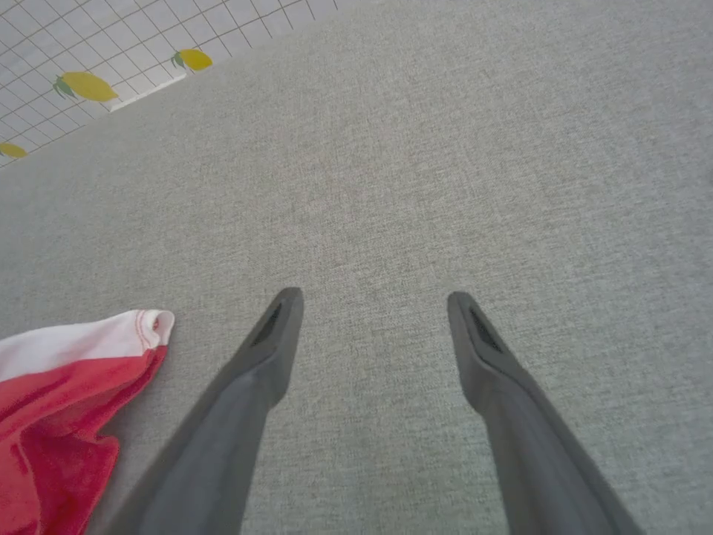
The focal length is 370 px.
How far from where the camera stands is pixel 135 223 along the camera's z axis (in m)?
0.232

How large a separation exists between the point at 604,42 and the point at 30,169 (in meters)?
0.458

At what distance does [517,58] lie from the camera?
7.61 inches

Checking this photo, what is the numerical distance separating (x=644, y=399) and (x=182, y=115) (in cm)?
32.4

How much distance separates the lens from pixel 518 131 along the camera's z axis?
17.1 centimetres

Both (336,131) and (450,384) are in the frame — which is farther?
(336,131)

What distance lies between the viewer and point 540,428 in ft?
0.213

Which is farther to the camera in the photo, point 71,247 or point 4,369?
point 71,247

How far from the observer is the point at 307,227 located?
0.183m

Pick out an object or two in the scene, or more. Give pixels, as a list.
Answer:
- garment (13, 423)

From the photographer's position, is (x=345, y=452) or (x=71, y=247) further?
(x=71, y=247)

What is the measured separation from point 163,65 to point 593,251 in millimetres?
917

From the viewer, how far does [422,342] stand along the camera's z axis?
142 mm

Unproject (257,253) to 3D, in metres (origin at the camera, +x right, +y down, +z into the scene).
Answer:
(-0.050, -0.007, 0.187)

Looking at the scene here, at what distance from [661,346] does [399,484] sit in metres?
0.100

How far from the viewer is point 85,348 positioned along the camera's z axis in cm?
18.0

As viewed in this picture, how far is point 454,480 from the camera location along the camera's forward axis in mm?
121

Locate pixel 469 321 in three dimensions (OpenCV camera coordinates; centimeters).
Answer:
(2.9, 1.4, 9.3)
